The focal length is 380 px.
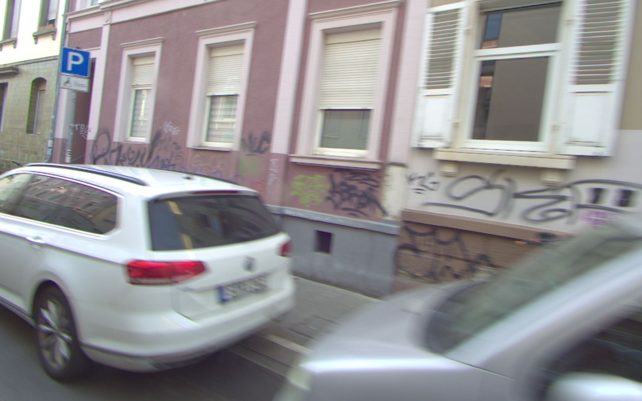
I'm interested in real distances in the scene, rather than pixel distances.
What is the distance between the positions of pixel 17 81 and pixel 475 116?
13.9 meters

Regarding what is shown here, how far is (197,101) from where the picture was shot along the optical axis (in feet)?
24.9

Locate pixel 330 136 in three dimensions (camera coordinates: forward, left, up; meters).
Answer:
(6.24, -0.16, 1.00)

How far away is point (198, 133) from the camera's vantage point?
25.1 ft

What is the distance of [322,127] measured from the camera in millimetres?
6221

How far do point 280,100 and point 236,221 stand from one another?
12.7ft

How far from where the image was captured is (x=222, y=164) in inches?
279

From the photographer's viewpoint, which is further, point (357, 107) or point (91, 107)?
point (91, 107)

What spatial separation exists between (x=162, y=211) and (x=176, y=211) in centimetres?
9

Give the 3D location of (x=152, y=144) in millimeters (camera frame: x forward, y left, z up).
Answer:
(8281, 3638, 1157)

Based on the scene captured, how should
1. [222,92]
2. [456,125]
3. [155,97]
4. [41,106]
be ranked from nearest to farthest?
[456,125] < [222,92] < [155,97] < [41,106]

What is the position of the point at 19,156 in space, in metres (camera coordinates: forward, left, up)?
(11.89, 9.28, 1.32)

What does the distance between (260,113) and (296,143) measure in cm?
93

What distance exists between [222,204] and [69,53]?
529 centimetres

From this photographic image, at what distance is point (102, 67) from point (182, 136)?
146 inches

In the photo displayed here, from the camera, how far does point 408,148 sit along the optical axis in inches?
206

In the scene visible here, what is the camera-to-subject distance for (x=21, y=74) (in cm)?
1207

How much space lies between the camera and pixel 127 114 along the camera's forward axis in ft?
29.9

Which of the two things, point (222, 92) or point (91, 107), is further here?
point (91, 107)

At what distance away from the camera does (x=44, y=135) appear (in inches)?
434

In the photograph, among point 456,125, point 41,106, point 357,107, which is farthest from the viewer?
point 41,106

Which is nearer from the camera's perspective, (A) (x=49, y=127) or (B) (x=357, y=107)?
(B) (x=357, y=107)

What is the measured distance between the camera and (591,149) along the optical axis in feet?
13.4
